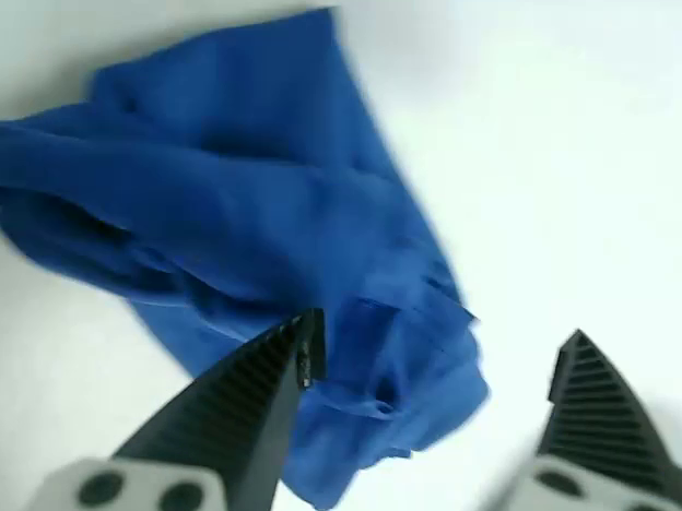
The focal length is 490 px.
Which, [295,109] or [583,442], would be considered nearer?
[583,442]

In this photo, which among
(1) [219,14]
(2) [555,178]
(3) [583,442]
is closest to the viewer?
(3) [583,442]

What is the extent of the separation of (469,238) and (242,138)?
0.10m

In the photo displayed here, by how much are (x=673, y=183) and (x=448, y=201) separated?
10.0 centimetres

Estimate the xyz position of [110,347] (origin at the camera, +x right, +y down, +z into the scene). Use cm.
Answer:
(-8.9, 3.6, 19.3)

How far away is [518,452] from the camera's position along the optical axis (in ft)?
0.76

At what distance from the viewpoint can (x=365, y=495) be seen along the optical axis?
225 mm

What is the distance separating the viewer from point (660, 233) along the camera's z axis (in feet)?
0.70

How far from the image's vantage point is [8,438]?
196 mm

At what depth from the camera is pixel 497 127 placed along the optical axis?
0.19m

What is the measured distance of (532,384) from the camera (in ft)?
0.73

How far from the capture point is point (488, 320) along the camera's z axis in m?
0.21

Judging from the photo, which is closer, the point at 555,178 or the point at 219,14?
the point at 219,14

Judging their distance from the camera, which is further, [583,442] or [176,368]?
[176,368]

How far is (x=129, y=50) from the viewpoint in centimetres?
17.0

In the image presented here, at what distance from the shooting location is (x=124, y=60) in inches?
6.70

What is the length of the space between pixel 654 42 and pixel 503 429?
0.18m

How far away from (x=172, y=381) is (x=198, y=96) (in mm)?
111

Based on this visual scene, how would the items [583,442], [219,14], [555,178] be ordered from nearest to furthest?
[583,442] → [219,14] → [555,178]

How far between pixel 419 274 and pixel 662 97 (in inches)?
4.89

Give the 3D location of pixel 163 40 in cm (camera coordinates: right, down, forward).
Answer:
(-6.1, -7.3, 17.0)

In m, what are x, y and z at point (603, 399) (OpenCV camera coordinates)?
(0.051, 0.028, 0.094)
